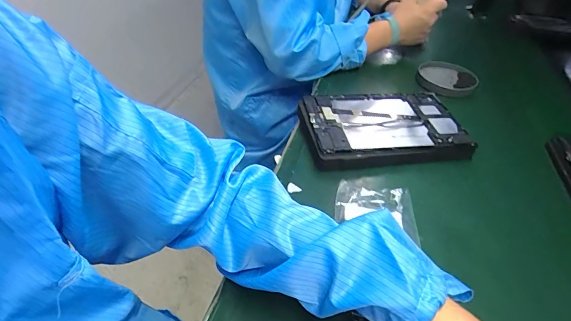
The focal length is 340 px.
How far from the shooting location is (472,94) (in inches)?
24.64

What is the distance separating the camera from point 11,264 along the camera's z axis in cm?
20.8

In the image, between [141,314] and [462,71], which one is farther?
[462,71]

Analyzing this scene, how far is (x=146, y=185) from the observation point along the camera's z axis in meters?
0.272

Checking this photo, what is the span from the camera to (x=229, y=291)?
336 millimetres

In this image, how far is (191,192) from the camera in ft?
1.016

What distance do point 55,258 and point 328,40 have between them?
60.4cm

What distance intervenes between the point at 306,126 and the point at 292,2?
0.833 feet

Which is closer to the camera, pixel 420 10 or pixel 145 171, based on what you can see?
pixel 145 171

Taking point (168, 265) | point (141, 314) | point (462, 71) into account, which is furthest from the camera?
point (168, 265)

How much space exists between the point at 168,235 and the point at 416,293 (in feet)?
0.684

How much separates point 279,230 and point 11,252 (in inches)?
7.14

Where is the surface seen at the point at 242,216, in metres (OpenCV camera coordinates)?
(-0.039, 0.051, 0.309)

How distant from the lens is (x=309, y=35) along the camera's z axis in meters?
0.633

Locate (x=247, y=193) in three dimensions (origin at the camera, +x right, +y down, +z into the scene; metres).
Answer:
(-0.035, 0.031, 0.319)

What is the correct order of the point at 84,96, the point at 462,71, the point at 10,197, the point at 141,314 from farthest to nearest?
the point at 462,71
the point at 141,314
the point at 84,96
the point at 10,197

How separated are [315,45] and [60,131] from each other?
0.506 metres

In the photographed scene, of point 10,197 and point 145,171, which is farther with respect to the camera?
point 145,171

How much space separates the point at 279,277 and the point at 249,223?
54 millimetres

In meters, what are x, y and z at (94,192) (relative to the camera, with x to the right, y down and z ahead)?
(-0.151, 0.025, 0.269)

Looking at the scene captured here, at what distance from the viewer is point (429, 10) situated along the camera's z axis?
28.50 inches

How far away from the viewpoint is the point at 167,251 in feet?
3.748

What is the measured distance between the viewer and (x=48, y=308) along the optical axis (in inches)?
8.91
